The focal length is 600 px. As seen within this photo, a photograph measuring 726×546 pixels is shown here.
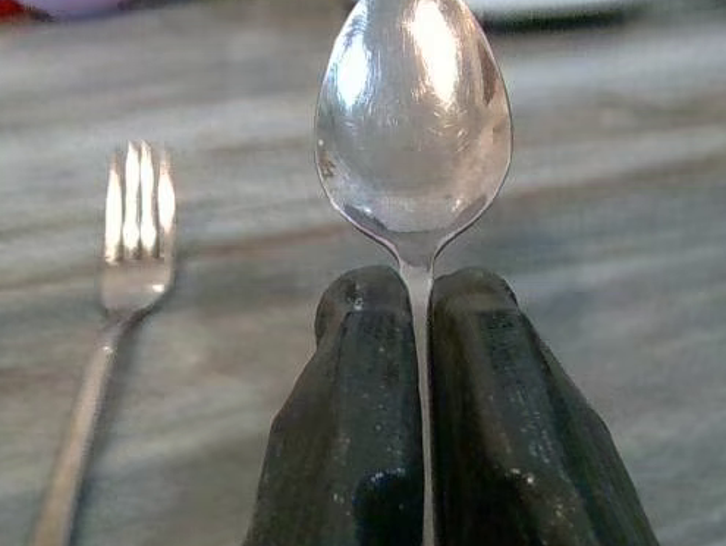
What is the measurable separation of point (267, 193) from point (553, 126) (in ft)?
0.425

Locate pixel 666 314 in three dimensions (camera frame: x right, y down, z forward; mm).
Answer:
(85, 12, 168)

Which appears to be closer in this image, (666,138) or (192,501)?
(192,501)

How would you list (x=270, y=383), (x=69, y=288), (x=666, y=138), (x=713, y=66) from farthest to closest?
(x=713, y=66) → (x=666, y=138) → (x=69, y=288) → (x=270, y=383)

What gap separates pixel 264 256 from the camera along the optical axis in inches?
7.74

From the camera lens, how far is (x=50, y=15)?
45.0 cm

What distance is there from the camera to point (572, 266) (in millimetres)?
186

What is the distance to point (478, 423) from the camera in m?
0.065

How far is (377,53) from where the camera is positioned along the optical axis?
0.405 ft

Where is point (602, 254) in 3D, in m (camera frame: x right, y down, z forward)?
(0.076, -0.006, 0.190)

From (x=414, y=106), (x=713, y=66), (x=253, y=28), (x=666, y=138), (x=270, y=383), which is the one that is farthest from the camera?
(x=253, y=28)

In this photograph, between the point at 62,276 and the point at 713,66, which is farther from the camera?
the point at 713,66

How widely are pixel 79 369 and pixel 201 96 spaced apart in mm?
193

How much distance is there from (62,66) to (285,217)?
0.803ft

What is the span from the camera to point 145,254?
7.75 inches

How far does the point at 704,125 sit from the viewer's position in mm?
257

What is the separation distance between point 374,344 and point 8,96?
1.120 feet

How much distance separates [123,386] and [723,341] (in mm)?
158

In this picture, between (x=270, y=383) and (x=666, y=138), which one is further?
(x=666, y=138)

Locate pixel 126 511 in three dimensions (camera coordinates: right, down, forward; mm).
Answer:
(-51, 51, 128)

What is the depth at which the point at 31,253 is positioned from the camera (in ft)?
0.669

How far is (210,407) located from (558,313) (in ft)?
0.322

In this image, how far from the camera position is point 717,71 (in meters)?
0.302
